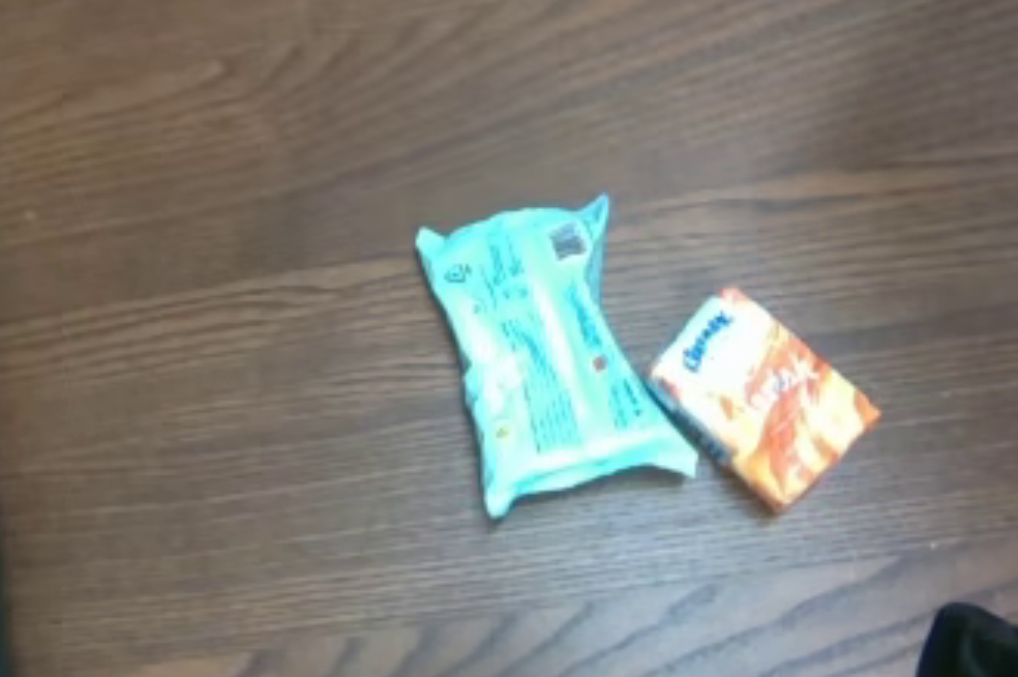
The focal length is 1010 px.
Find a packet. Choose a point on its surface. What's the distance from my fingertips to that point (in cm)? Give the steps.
Where the fingertips would meet: at (354, 660), depth ≈ 9.5 cm
Packet: at (569, 420), depth ≈ 39.2 cm
Ahead = object depth - fingertip depth = 39.2 - 9.5 = 29.7 cm
Right of the fingertips ≈ 8.1 cm
Down from the fingertips ≈ 1.2 cm
Straight-line distance = √(ahead² + right² + down²) = √(29.7² + 8.1² + 1.2²) = 30.8 cm
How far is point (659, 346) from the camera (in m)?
0.42
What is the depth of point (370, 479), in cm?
42.4
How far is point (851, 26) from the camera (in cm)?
46.1
